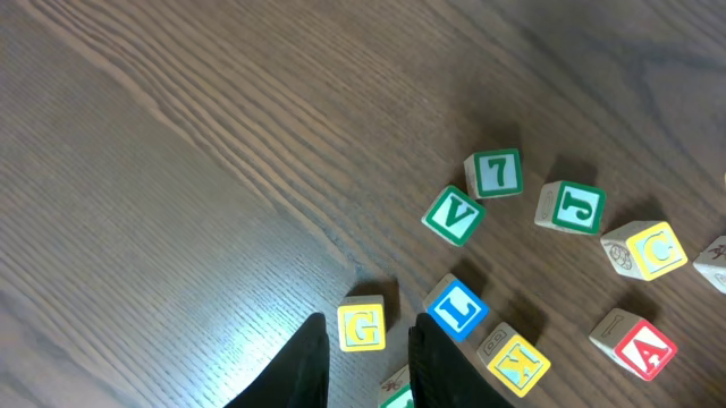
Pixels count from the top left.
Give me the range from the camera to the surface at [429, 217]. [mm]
243 mm
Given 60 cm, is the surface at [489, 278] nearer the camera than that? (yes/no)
Yes
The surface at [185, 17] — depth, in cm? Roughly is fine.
29 cm
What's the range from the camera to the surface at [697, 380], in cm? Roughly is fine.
26 cm
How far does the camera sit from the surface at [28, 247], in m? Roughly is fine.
0.29 m
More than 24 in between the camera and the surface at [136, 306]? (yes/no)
No
